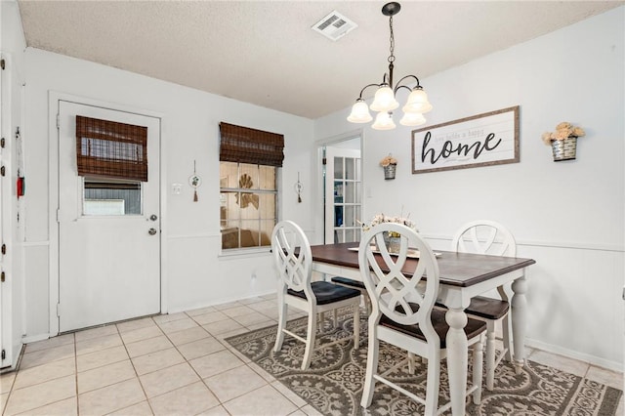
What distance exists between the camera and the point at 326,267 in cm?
211

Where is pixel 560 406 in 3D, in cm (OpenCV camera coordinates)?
(135, 108, 172)

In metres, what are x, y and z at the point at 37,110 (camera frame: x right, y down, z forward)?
(-2.30, -0.81, 2.64)

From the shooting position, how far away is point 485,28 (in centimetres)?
235

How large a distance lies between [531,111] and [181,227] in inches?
134

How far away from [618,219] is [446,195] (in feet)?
4.00

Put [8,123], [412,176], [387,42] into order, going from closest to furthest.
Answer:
[8,123] < [387,42] < [412,176]

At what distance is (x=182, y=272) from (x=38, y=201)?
139 centimetres

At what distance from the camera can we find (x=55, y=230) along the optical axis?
2695 millimetres

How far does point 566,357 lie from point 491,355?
3.04ft

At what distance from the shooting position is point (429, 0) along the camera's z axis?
2021mm

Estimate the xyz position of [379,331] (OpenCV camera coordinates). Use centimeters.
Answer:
(36, 67, 172)

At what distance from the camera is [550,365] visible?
7.13ft

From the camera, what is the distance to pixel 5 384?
6.38 ft

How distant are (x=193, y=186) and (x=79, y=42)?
1.54 meters

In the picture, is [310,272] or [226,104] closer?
[310,272]

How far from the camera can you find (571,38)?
7.56ft

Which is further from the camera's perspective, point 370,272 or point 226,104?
point 226,104

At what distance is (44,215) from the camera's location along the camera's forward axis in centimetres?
266

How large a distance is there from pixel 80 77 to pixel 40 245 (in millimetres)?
1510

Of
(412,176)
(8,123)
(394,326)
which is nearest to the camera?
(394,326)

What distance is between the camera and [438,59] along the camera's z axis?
282cm
